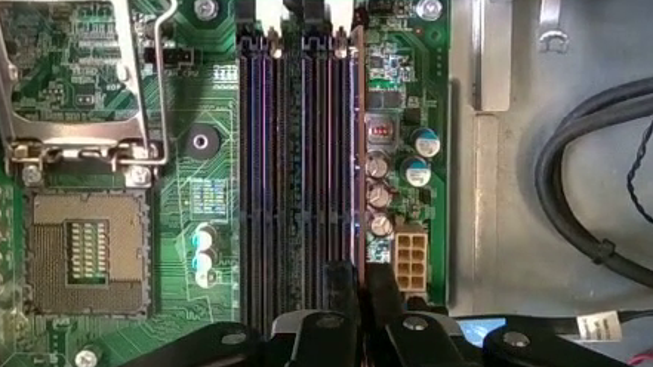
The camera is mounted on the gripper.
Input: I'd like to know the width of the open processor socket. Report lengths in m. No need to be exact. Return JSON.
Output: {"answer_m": 0.04}
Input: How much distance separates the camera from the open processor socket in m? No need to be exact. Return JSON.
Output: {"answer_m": 0.19}
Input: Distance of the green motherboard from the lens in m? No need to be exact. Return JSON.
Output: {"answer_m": 0.19}
